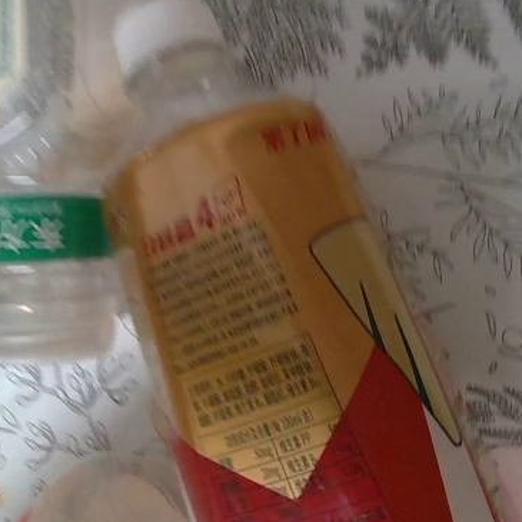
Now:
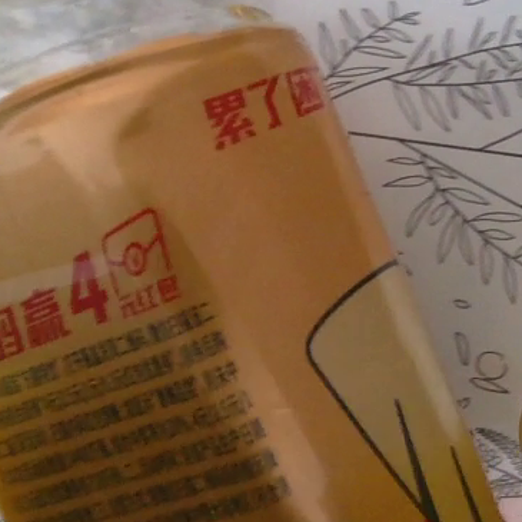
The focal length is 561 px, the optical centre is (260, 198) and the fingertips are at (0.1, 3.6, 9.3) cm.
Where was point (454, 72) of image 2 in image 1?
[482, 130]
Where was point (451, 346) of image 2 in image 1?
[484, 323]
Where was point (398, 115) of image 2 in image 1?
[444, 159]
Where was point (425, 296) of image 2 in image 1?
[463, 285]
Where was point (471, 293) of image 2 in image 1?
[497, 283]
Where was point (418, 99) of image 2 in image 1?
[458, 148]
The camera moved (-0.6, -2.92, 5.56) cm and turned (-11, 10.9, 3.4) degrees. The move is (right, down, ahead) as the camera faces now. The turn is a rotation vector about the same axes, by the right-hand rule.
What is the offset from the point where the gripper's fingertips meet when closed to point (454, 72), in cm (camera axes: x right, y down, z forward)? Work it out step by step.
Match in image 1: (482, 130)
Lens distortion: small
Corrected for the turn = (482, 130) rotated by (11, -10.9, -3.4) degrees = (365, 13)
Parallax in x = 365 − 454 = -89 px
Pixels from centre = 365 − 260 = 105 px
Depth = (focal length × move right − pixels from centre × move ahead) / parallax = (561 × (-0.6) − 105 × 5.56) / (-89) = (-336.6 − 583.8) / (-89) = -920.4 / (-89) = 10.3 cm
Right of the camera = (x − centre x) × depth / focal length = (454 − 260) × 10.3 / 561 = 3.6 cm
Down from the camera = (y − centre y) × depth / focal length = (72 − 198) × 10.3 / 561 = -2.3 cm
From the fingertips = (right, down, depth) − fingertips = (3.6, -2.3, 10.3) − (0.1, 3.6, 9.3) = (3.5, -5.9, 1.0) cm
Between the fingers? no
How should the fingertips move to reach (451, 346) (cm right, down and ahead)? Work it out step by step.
Match in image 1: (484, 323)
Lens distortion: small
Corrected for the turn = (484, 323) rotated by (11, -10.9, -3.4) degrees = (367, 200)
Parallax in y = 200 − 346 = -146 px
Pixels from centre = 200 − 198 = 2 px
Depth = (focal length × move down − pixels from centre × move ahead) / parallax = (561 × (-2.92) − 2 × 5.56) / (-146) = (-1638.12 − 11.12) / (-146) = -1649.24 / (-146) = 11.3 cm
Right of the camera = (x − centre x) × depth / focal length = (451 − 260) × 11.3 / 561 = 3.8 cm
Down from the camera = (y − centre y) × depth / focal length = (346 − 198) × 11.3 / 561 = 3.0 cm
From the fingertips = (right, down, depth) − fingertips = (3.8, 3.0, 11.3) − (0.1, 3.6, 9.3) = (3.7, -0.6, 2.0) cm
Between the fingers? no
